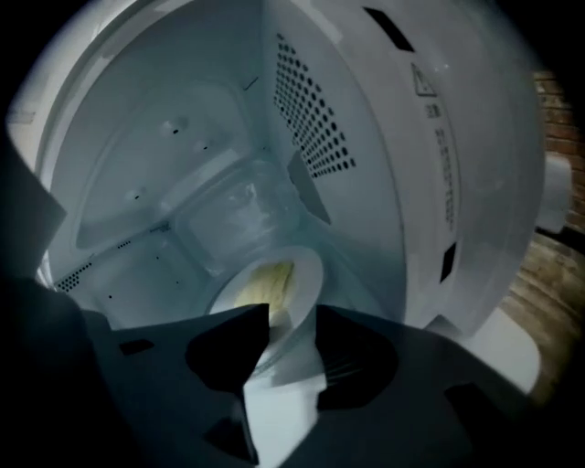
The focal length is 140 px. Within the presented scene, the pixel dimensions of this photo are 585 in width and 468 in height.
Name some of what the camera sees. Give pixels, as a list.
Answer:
- white plate (309,273)

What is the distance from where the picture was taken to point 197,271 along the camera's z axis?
10.80 inches
